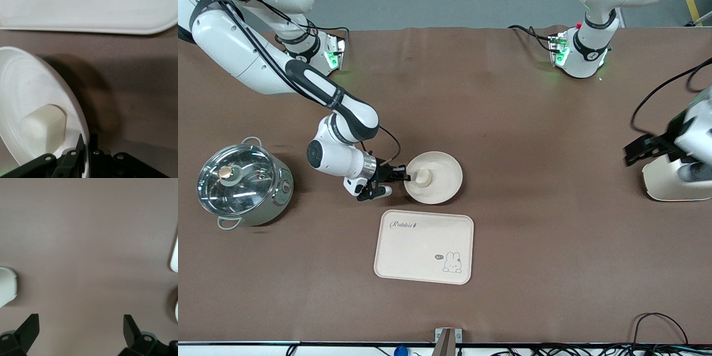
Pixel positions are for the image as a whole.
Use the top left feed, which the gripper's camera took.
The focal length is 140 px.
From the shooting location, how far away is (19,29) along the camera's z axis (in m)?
0.224

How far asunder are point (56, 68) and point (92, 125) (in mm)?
85

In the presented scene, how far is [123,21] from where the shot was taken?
0.402 ft

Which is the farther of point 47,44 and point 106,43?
point 47,44

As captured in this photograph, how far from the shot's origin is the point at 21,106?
22.5cm

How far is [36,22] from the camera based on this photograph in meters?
0.194

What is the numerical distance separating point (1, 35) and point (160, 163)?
0.300 meters

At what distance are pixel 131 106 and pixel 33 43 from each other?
6.39 inches

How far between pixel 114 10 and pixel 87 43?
1.64 inches

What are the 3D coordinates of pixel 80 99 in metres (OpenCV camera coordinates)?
(-0.010, 0.012, 0.171)

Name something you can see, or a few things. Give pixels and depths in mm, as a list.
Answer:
- plate (12, 85): 209 mm
- bun (43, 126): 147 mm

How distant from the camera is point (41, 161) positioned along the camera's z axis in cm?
10.8

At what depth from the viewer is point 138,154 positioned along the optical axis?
0.137 metres

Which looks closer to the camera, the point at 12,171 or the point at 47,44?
the point at 12,171

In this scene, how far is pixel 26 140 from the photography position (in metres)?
0.159

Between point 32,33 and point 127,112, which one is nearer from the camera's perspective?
point 127,112

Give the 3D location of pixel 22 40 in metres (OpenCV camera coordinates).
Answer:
(-0.100, -0.074, 0.222)

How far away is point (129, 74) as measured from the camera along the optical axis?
0.129 metres
